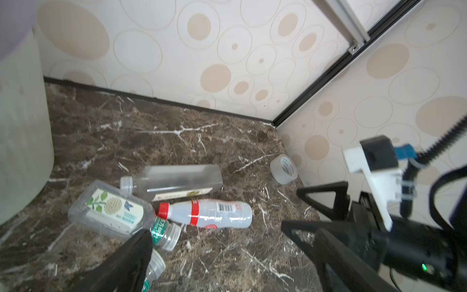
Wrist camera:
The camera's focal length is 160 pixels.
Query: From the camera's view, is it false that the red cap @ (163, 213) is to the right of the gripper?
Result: Yes
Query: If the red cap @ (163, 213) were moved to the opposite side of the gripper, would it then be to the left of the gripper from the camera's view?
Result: No
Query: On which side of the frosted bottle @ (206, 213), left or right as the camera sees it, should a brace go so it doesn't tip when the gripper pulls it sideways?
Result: Right
